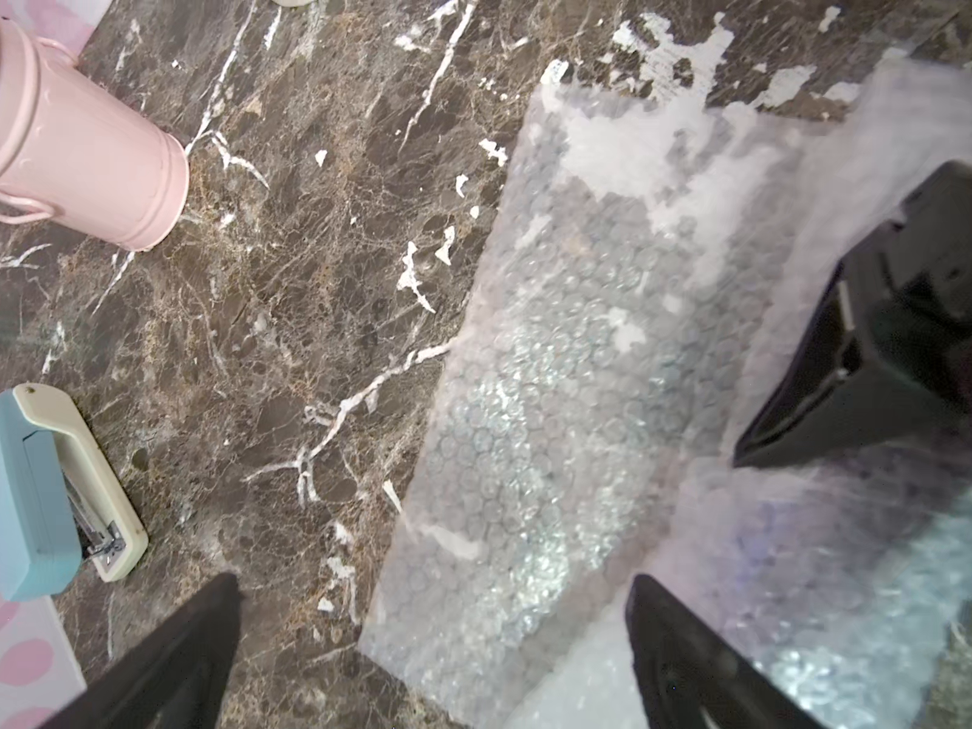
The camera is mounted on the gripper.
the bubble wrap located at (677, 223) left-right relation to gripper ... right
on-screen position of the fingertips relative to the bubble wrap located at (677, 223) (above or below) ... below
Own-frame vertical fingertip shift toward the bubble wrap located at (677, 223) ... up
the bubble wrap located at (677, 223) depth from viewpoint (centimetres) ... 19.7
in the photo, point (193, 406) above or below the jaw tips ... above
